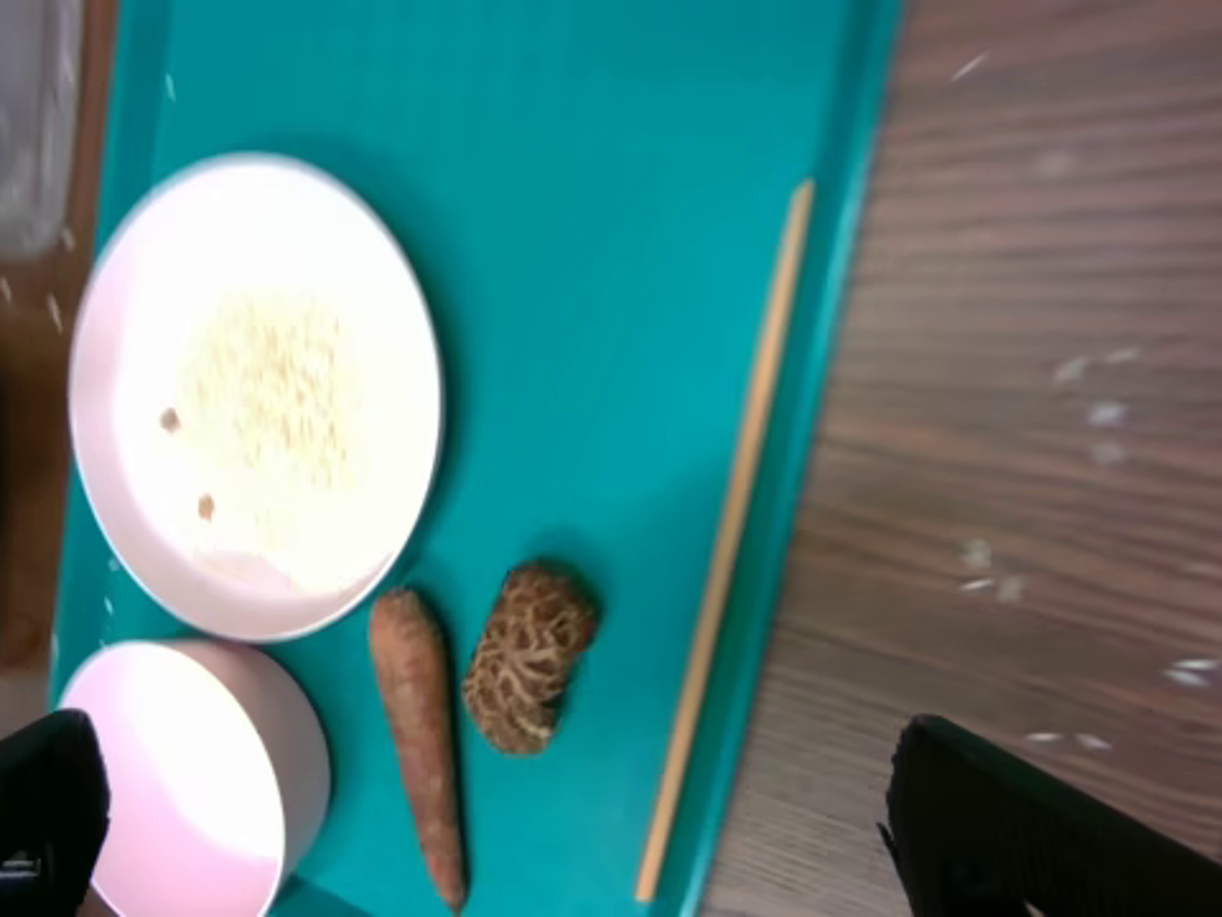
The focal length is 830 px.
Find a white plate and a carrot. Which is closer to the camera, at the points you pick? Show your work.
White plate: at (250, 225), depth ≈ 32.4 cm
Carrot: at (408, 640), depth ≈ 29.0 cm
Comparison: 29.0 < 32.4
Answer: carrot
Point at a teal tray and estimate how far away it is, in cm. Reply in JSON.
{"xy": [579, 141], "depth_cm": 28.1}
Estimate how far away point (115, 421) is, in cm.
36.4
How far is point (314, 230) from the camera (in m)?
0.309
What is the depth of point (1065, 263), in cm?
22.6
